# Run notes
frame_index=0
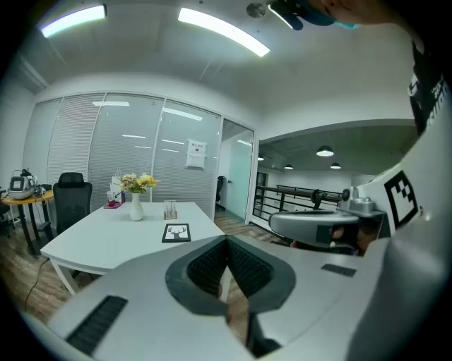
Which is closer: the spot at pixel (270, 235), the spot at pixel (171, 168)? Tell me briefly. I'd say the spot at pixel (171, 168).
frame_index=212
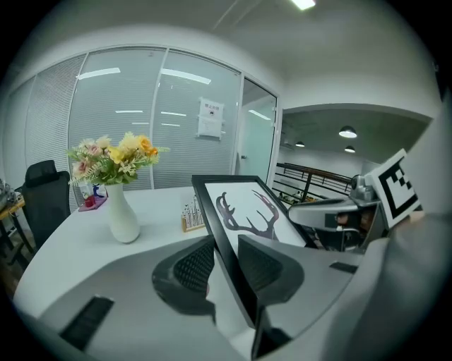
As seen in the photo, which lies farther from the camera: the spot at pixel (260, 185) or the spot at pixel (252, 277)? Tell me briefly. The spot at pixel (260, 185) is the more distant one.
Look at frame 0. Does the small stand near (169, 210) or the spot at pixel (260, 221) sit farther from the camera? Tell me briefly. The spot at pixel (260, 221), by depth.
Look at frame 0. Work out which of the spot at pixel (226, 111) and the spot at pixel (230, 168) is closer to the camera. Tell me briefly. The spot at pixel (226, 111) is closer to the camera.
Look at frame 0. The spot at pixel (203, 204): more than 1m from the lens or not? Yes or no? Yes
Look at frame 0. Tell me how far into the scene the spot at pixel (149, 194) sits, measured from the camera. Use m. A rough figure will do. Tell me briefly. Close to 1.4m.
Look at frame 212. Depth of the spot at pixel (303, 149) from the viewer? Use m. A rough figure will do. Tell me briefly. Around 4.7m.
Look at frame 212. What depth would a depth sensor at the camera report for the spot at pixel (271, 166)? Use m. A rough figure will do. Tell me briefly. The spot at pixel (271, 166) sits about 2.0m away.
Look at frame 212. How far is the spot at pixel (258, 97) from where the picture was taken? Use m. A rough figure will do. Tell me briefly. 1.8m.
